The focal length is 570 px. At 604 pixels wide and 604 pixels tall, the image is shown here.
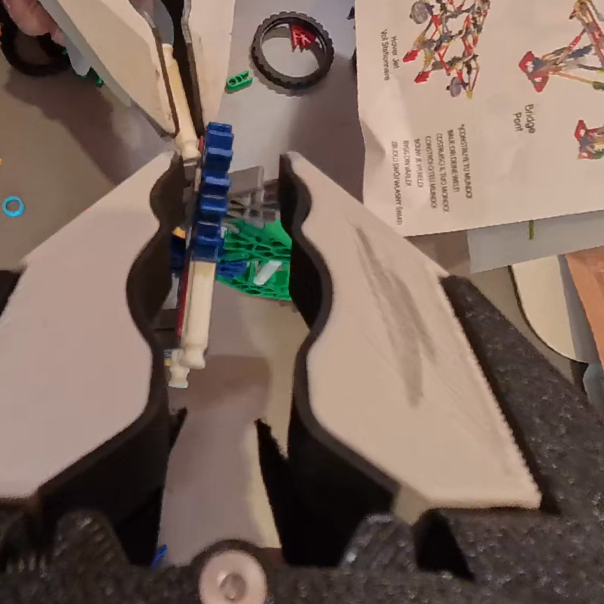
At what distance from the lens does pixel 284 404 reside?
0.260 meters

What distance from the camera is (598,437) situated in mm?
77

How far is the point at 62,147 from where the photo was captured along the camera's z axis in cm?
25.9

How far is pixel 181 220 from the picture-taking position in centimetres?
12.6

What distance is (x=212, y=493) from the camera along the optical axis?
24.5cm

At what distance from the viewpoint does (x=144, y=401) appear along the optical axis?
74mm

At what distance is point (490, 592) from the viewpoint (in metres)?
0.058

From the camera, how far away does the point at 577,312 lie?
302 millimetres

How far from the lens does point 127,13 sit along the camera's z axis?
13.3 cm
